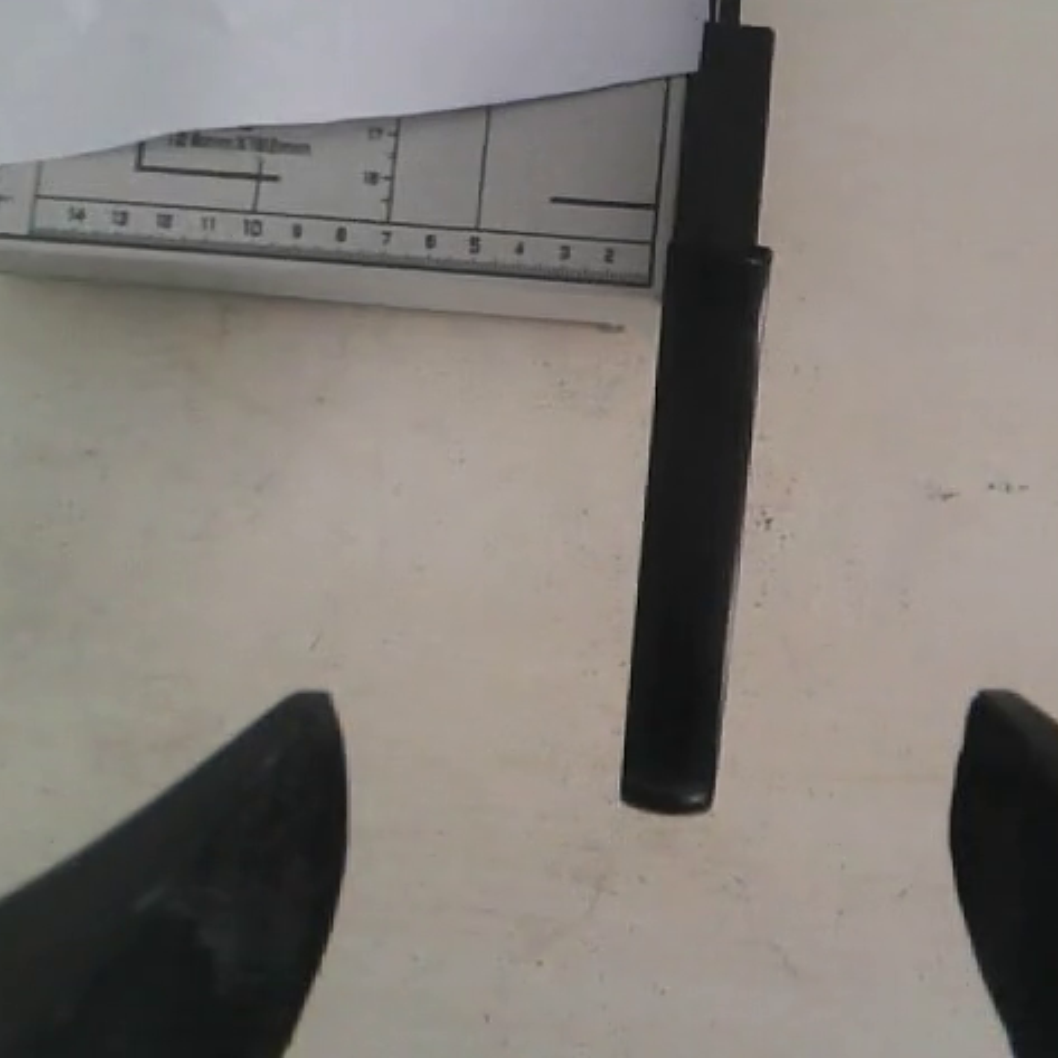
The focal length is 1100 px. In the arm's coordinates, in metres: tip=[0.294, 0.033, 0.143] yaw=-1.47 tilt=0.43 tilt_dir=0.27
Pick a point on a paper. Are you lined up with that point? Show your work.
Paper: at (59, 68)
Going straight down, the gripper lands at: (680, 677)
Offset right in the image ≈ -0.146 m
Offset up in the image ≈ 0.131 m
Image right, in the arm's axes = (cos(yaw), sin(yaw)) = (cos(-1.47), sin(-1.47)) = (0.101, -0.995)
Image up, in the arm's axes = (-sin(yaw), cos(yaw)) = (0.995, 0.101)
Move = offset right × image right + offset up × image up = -0.146 × (0.101, -0.995) + 0.131 × (0.995, 0.101) = (0.116, 0.159) m
Goal = tip + move = (0.294, 0.033) + (0.116, 0.159) = (0.410, 0.192) m
Length of the move = √(0.116² + 0.159²) = 0.197 m
Lined up (within 0.02 m)? 0.197 ≥ 0.02, so no
